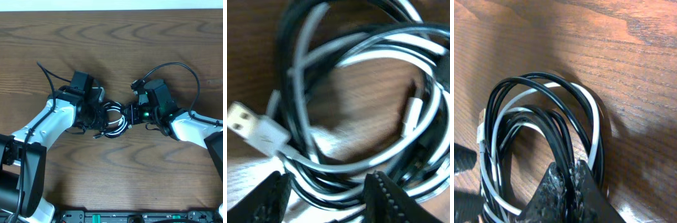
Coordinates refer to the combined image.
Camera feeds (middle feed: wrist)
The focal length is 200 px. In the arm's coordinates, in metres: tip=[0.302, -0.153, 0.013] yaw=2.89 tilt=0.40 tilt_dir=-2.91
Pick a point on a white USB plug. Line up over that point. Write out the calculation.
White USB plug: pixel (253, 130)
Where the gripper would land: (319, 171)
Error right in the picture: about -0.030 m
Error up in the picture: about 0.027 m
Picture right, in the arm's axes = (cos(yaw), sin(yaw)) = (cos(2.89), sin(2.89)) = (-0.969, 0.249)
Picture up, in the arm's axes = (-sin(yaw), cos(yaw)) = (-0.249, -0.969)
Move = error right * picture right + error up * picture up = -0.030 * (-0.969, 0.249) + 0.027 * (-0.249, -0.969) = (0.022, -0.034) m
New position = tip + move = (0.302, -0.153) + (0.022, -0.034) = (0.324, -0.187) m
Length of the move = sqrt(0.022^2 + (-0.034)^2) = 0.040 m
Lined up before moving (within 0.02 m)? 0.040 >= 0.02, so no
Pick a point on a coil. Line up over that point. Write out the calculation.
Coil: pixel (377, 106)
Where the gripper would land: (319, 171)
Error right in the picture: about 0.040 m
Error up in the picture: about 0.028 m
Picture right, in the arm's axes = (cos(yaw), sin(yaw)) = (cos(2.89), sin(2.89)) = (-0.969, 0.249)
Picture up, in the arm's axes = (-sin(yaw), cos(yaw)) = (-0.249, -0.969)
Move = error right * picture right + error up * picture up = 0.040 * (-0.969, 0.249) + 0.028 * (-0.249, -0.969) = (-0.046, -0.017) m
New position = tip + move = (0.302, -0.153) + (-0.046, -0.017) = (0.256, -0.170) m
Length of the move = sqrt((-0.046)^2 + (-0.017)^2) = 0.049 m
Lined up before moving (within 0.02 m)? 0.049 >= 0.02, so no
